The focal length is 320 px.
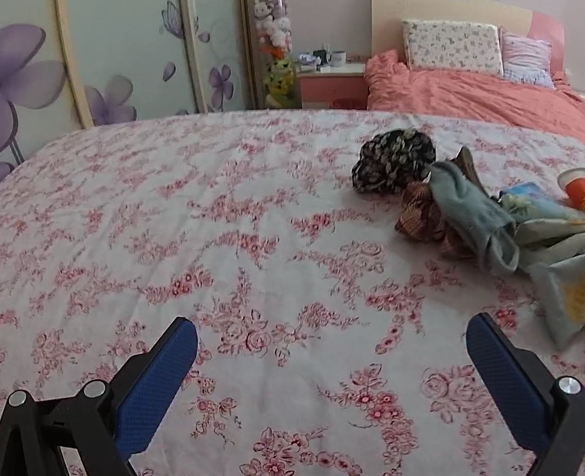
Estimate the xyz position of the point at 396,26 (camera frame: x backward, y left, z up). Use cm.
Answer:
(-172.9, -64.3, 139.2)

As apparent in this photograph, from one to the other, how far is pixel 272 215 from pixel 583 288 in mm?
271

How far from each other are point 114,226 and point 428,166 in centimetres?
32.8

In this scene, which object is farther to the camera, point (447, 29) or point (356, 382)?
point (447, 29)

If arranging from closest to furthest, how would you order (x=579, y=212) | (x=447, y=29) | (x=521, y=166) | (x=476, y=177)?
(x=579, y=212), (x=476, y=177), (x=521, y=166), (x=447, y=29)

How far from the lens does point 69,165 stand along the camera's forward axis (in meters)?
0.474

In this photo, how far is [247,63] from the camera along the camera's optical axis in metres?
2.121

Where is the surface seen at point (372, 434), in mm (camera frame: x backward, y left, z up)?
(-147, -39, -106)

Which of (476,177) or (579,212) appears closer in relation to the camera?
(579,212)

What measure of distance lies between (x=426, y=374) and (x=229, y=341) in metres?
0.125

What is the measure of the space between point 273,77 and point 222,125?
1807 mm

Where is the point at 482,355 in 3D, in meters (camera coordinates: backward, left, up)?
(-0.093, -0.064, -0.042)

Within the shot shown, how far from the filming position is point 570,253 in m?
0.173

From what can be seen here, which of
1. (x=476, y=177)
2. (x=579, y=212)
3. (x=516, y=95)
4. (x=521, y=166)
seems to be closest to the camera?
(x=579, y=212)

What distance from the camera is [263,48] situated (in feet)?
6.417

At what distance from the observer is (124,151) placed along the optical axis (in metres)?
0.473

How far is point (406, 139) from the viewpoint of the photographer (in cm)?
28.7

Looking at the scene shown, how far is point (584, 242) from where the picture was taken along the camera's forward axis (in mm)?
171

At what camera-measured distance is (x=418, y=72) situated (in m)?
1.604

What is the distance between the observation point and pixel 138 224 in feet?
1.019

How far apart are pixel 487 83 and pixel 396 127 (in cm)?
161.3

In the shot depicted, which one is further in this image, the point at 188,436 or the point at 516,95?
the point at 516,95

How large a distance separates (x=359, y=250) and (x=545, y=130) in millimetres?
1377
